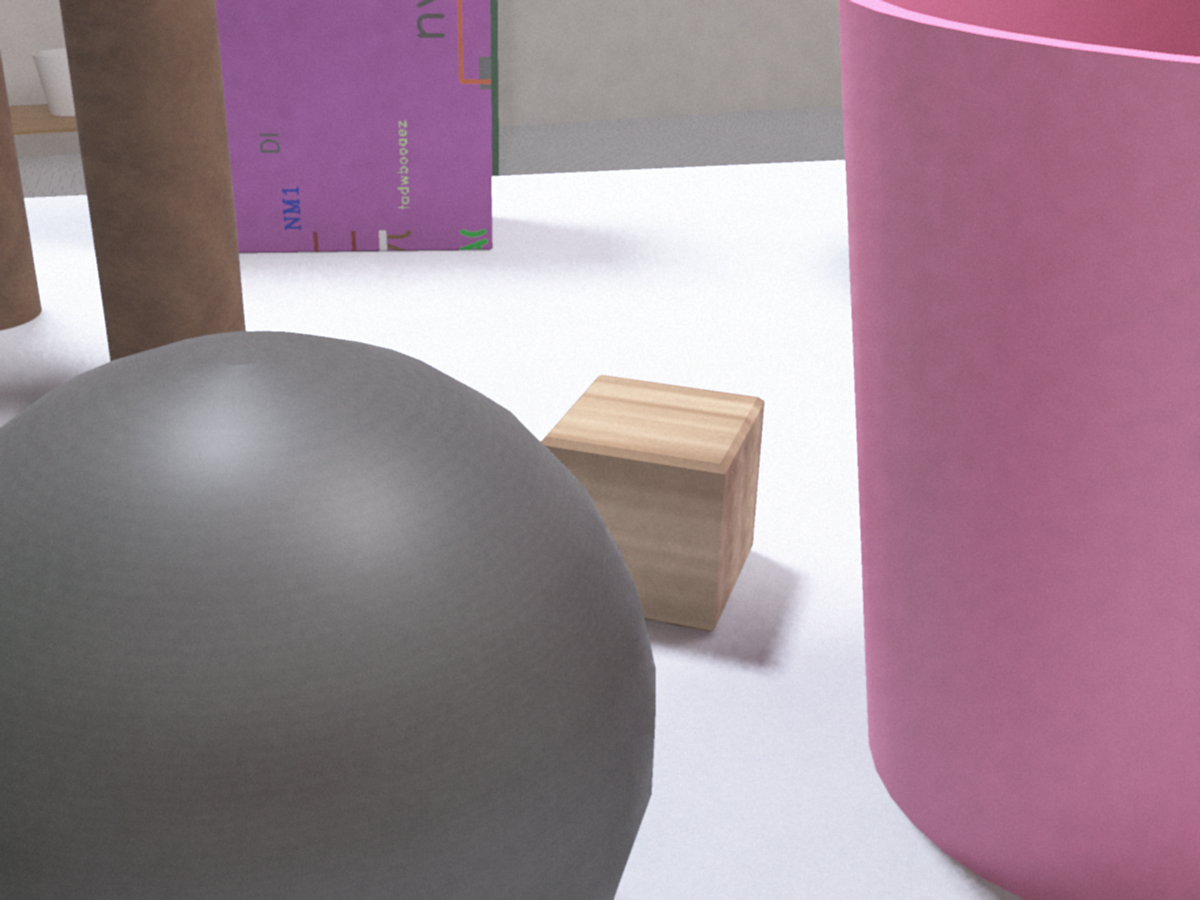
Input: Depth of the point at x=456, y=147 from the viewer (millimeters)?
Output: 344 millimetres.
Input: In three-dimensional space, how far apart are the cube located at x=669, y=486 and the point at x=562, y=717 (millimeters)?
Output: 89 millimetres.
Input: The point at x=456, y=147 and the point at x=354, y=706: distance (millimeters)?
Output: 274 millimetres.
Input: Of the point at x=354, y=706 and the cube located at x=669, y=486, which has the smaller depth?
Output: The point at x=354, y=706.
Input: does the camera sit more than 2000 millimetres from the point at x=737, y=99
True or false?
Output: True.
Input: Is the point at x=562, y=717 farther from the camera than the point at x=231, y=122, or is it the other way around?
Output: The point at x=231, y=122.
